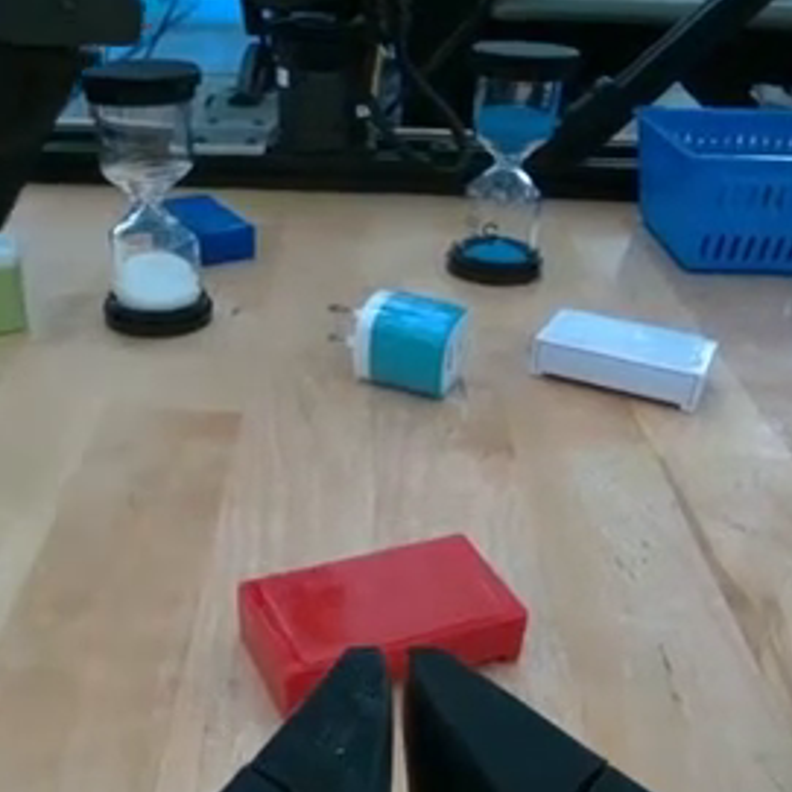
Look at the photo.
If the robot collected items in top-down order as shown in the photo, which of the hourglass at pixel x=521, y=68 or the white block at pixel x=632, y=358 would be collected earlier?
the hourglass
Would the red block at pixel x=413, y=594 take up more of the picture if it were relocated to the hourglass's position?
no
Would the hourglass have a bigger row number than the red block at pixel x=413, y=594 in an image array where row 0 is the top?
no
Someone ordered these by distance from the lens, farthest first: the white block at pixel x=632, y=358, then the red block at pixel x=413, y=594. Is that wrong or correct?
correct
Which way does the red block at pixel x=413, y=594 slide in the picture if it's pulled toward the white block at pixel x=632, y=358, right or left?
right
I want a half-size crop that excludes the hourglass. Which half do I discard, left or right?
right
